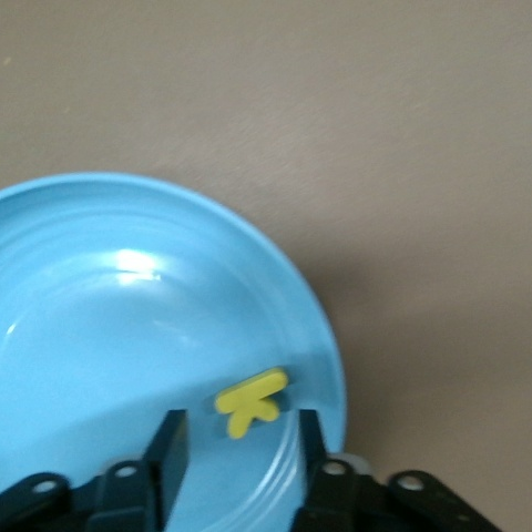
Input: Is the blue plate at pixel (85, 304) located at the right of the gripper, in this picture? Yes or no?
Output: No.
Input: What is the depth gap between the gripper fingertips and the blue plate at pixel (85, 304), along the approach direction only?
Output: 2.7 cm.
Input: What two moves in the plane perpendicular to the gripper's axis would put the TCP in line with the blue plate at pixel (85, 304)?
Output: 7.0 cm left, 4.5 cm up.
